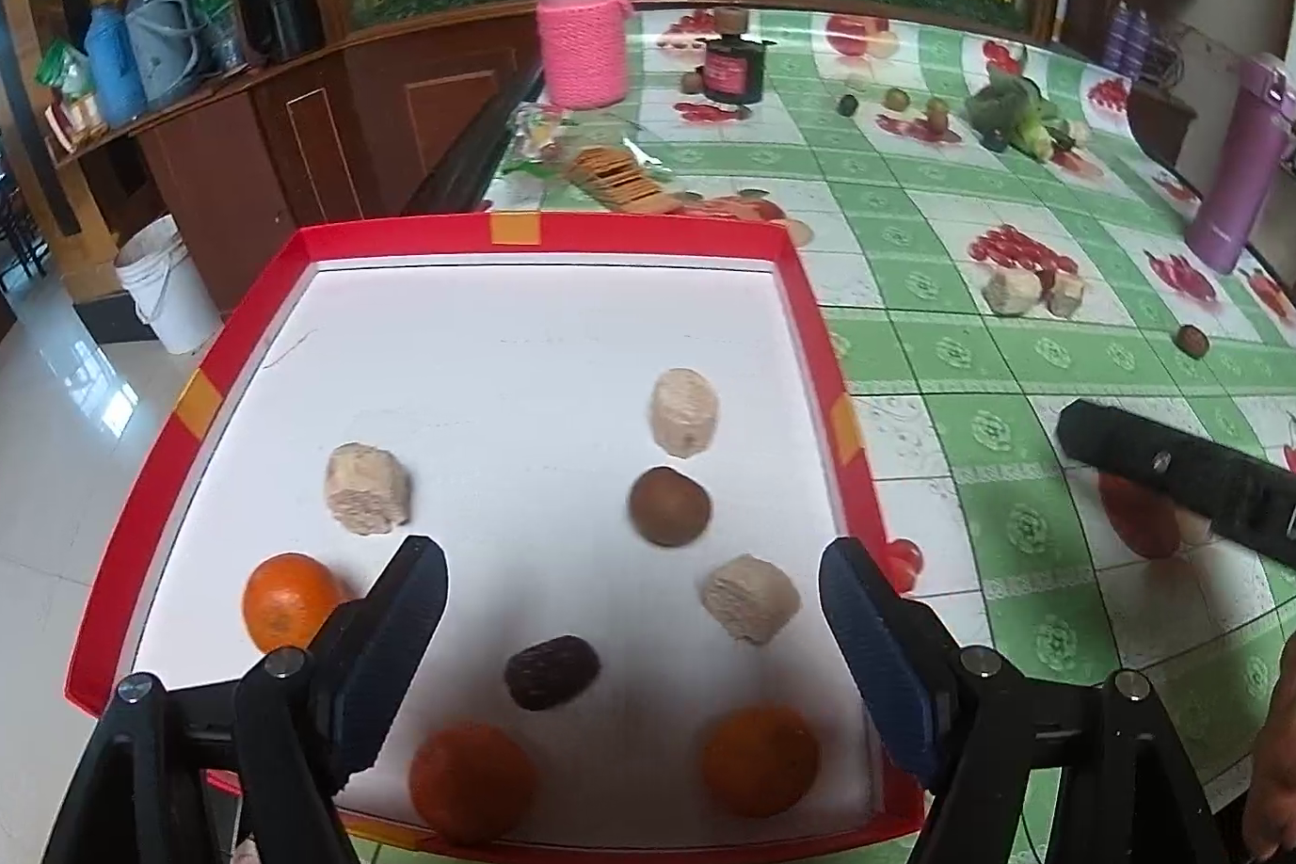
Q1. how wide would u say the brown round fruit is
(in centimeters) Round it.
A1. 3 cm

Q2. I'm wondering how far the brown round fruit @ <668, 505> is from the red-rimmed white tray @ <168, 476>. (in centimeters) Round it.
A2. 19 cm

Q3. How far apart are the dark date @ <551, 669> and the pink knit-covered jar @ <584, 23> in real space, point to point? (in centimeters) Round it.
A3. 47 cm

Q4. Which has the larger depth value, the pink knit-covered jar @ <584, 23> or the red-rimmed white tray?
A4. The pink knit-covered jar

